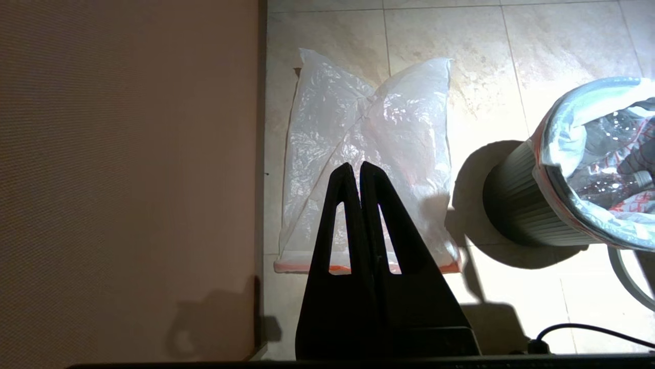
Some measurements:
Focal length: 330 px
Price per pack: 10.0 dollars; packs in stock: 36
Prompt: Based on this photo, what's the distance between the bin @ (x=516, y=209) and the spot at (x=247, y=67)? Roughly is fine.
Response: About 598 mm.

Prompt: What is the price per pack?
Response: The price per pack is 10.0 dollars.

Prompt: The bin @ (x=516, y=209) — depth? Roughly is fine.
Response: About 611 mm.

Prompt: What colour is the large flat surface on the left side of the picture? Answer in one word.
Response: Brown

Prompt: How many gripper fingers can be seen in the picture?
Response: Two fingers.

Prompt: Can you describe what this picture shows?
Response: A black gripper is above a clear plastic bag lying on a tiled floor, with a lined bin holding rubbish to the right and a brown surface to the left.

